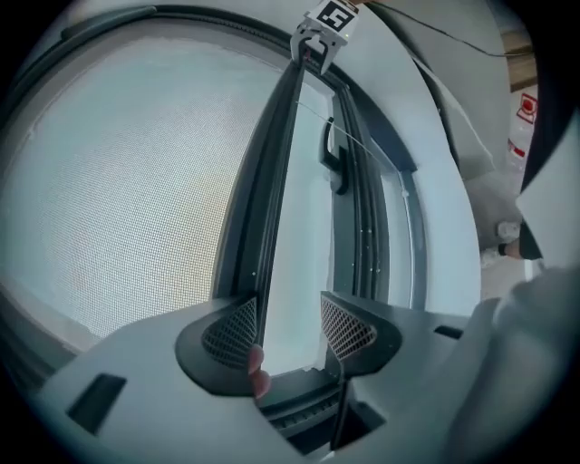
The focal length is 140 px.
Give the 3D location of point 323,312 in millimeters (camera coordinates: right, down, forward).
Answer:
(26, 64, 95)

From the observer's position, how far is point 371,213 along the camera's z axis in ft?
0.686

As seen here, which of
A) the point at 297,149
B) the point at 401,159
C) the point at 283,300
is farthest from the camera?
the point at 401,159

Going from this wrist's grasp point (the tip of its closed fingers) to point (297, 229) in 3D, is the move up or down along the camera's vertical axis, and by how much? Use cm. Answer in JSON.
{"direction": "up", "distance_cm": 5.4}

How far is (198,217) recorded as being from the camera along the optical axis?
140mm

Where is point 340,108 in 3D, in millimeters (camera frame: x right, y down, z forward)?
(150, -365, 316)

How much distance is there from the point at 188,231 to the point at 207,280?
0.059m

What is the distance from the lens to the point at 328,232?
0.238 m

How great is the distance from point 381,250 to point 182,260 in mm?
274

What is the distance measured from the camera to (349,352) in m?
0.062

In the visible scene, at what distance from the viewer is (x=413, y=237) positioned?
0.601 m

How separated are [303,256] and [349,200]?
13.1 centimetres

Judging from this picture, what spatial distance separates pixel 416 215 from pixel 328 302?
87.9cm

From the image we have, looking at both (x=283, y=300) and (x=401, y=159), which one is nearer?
(x=283, y=300)

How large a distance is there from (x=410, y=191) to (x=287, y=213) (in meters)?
0.893

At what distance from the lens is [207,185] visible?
15.0 cm

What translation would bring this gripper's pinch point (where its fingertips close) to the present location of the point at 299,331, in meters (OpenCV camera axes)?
(0.006, 0.100, 0.069)

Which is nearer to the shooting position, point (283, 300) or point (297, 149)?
point (283, 300)

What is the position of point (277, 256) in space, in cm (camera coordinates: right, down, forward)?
(-1.7, 3.5, 18.1)

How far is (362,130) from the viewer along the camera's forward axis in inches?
10.89

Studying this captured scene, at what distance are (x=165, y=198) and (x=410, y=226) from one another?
3.143 feet

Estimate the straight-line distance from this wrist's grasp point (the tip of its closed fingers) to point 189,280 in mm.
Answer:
118

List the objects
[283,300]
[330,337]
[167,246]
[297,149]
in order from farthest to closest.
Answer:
1. [297,149]
2. [283,300]
3. [167,246]
4. [330,337]

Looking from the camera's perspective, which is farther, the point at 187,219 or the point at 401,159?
the point at 401,159

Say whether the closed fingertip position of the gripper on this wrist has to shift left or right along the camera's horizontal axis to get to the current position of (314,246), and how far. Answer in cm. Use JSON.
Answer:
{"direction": "right", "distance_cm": 3.2}

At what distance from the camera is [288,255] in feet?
0.628

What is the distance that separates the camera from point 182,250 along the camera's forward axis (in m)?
0.126
